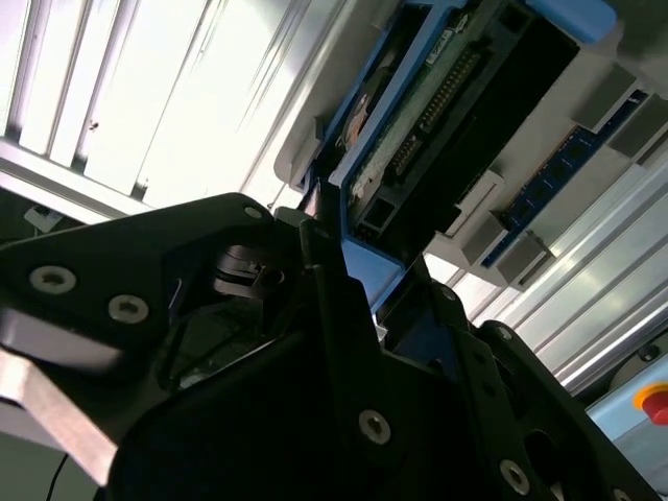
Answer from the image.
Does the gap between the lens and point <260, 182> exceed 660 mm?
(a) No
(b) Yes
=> a
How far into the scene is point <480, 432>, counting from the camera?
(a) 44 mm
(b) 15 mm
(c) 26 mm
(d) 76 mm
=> d
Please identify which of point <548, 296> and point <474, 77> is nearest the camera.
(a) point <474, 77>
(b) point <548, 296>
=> a
